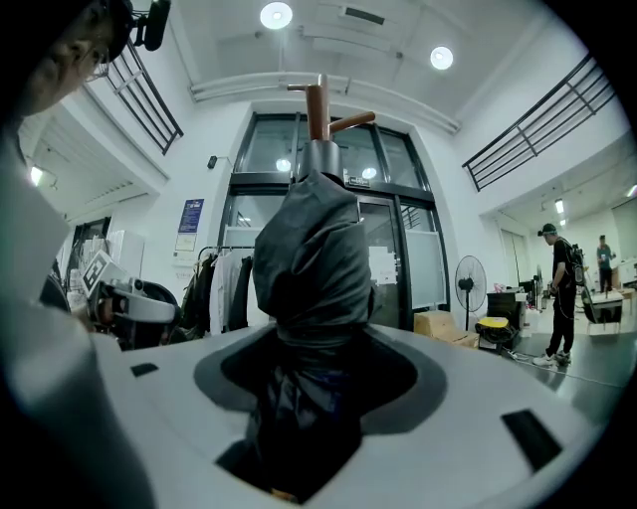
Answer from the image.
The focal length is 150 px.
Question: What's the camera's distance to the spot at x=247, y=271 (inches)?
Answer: About 46.8 in.

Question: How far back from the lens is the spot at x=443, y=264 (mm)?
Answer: About 2110 mm.

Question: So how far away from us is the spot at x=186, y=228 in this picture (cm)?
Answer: About 139.8 cm.

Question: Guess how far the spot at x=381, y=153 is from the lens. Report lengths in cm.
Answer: About 239.3 cm.

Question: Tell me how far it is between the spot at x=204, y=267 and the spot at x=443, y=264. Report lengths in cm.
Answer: About 324.8 cm.

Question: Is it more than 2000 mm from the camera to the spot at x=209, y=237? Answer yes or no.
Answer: No.

